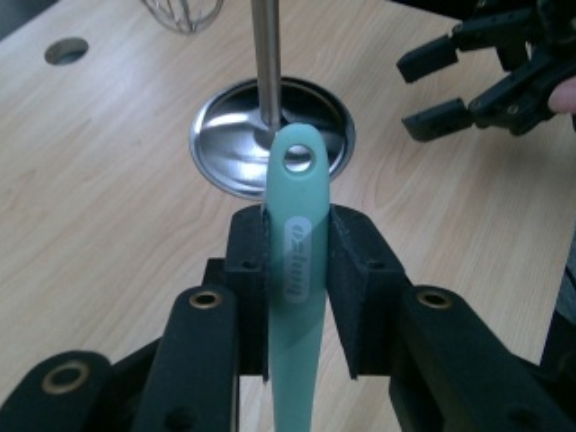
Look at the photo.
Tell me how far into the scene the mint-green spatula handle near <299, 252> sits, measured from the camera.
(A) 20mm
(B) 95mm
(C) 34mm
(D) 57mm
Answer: B
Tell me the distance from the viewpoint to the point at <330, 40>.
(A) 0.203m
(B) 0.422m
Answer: B
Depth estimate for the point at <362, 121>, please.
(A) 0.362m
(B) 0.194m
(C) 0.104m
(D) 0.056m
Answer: A
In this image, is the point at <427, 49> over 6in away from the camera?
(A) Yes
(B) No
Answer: A
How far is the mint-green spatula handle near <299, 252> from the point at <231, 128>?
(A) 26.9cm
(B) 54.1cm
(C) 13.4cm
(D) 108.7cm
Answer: A
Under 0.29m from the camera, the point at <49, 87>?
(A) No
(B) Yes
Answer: A
